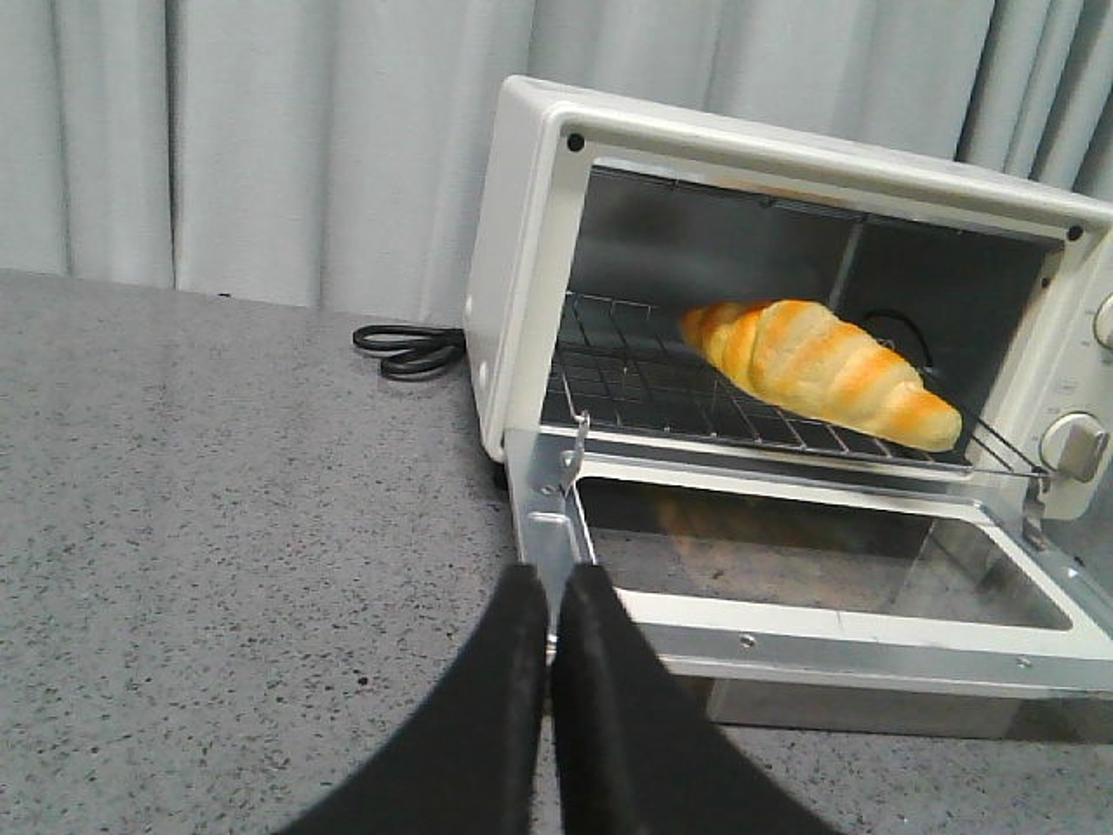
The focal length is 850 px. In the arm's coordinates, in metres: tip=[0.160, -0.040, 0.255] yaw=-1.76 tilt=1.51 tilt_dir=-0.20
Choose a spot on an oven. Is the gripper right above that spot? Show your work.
Oven: pixel (828, 574)
Where the gripper would land: below the picture
Offset right in the picture ~ 0.181 m
Offset up in the picture ~ 0.270 m
Picture right, in the arm's axes = (cos(yaw), sin(yaw)) = (cos(-1.76), sin(-1.76)) = (-0.188, -0.982)
Picture up, in the arm's axes = (-sin(yaw), cos(yaw)) = (0.982, -0.188)
Move = offset right * picture right + offset up * picture up = 0.181 * (-0.188, -0.982) + 0.270 * (0.982, -0.188) = (0.231, -0.229) m
Target = tip + move = (0.160, -0.040) + (0.231, -0.229) = (0.391, -0.269) m
Length of the move = sqrt(0.231**2 + (-0.229)**2) = 0.325 m
Lined up (within 0.02 m)? 0.325 >= 0.02, so no
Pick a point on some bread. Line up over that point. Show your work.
Bread: pixel (786, 352)
Where the gripper would land: below the picture
Offset right in the picture ~ 0.136 m
Offset up in the picture ~ 0.308 m
Picture right, in the arm's axes = (cos(yaw), sin(yaw)) = (cos(-1.76), sin(-1.76)) = (-0.188, -0.982)
Picture up, in the arm's axes = (-sin(yaw), cos(yaw)) = (0.982, -0.188)
Move = offset right * picture right + offset up * picture up = 0.136 * (-0.188, -0.982) + 0.308 * (0.982, -0.188) = (0.277, -0.191) m
Target = tip + move = (0.160, -0.040) + (0.277, -0.191) = (0.437, -0.231) m
Length of the move = sqrt(0.277**2 + (-0.191)**2) = 0.336 m
Lined up to begin with (within 0.02 m)? 0.336 >= 0.02, so no
